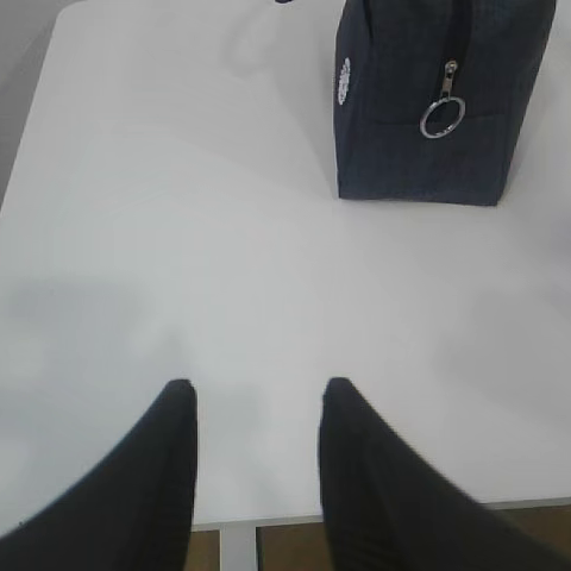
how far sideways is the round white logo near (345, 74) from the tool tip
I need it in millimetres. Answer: 70 millimetres right.
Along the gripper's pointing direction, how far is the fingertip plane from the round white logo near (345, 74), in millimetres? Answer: ~370 millimetres.
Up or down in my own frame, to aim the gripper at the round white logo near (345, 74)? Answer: Up.
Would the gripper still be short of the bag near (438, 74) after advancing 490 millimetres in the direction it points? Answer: No.
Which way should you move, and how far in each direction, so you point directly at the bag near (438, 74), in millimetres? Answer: 115 millimetres right; 56 millimetres up.
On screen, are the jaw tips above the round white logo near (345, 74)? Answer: No.
